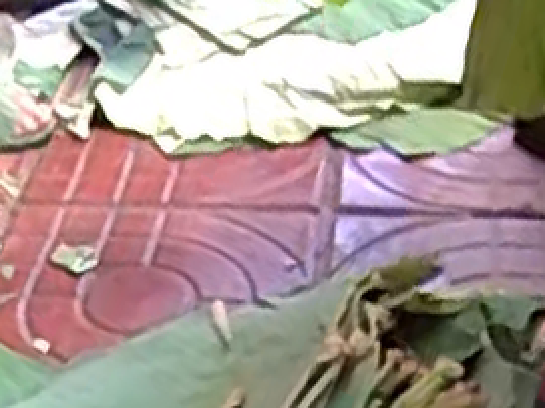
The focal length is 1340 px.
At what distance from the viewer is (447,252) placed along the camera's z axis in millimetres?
1246

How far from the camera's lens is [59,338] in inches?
44.37

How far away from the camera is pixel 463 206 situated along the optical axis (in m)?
1.285

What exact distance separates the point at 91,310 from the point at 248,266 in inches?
5.89

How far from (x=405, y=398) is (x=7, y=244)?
0.608 m

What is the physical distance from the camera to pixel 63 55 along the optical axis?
5.177 feet

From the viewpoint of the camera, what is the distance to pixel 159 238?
1261 mm

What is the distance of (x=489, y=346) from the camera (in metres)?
0.955

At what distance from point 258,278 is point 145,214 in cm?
15.9

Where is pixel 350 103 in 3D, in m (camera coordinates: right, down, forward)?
(0.083, -0.107, 1.439)

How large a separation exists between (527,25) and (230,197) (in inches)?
14.53

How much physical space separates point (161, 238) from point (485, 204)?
307 mm

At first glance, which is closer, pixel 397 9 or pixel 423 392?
pixel 423 392

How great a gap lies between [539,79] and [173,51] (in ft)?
1.820

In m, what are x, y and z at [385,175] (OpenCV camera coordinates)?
(0.111, -0.028, 1.348)

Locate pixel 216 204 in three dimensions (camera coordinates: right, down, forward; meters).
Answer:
(-0.055, 0.000, 1.299)

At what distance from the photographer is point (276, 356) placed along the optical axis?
2.729 ft

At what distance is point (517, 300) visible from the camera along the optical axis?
3.800ft

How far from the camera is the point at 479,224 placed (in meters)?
1.265
